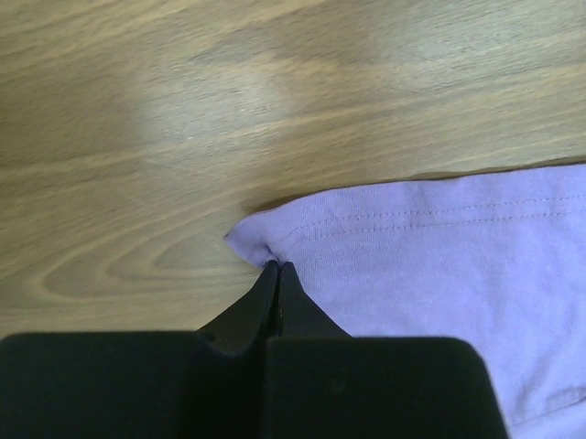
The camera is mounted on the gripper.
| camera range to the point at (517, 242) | 15 cm |
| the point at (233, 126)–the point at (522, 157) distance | 11 cm |
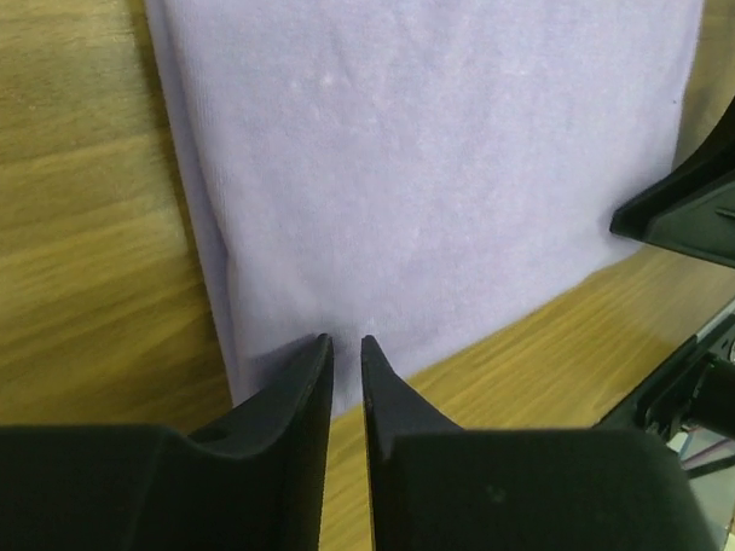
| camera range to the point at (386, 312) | 17 cm |
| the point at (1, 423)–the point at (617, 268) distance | 29 cm |
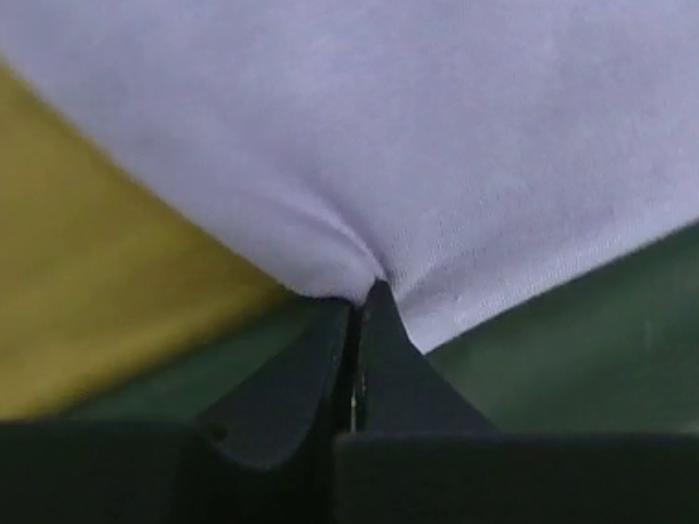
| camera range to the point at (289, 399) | 9 cm |
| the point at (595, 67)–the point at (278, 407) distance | 9 cm |
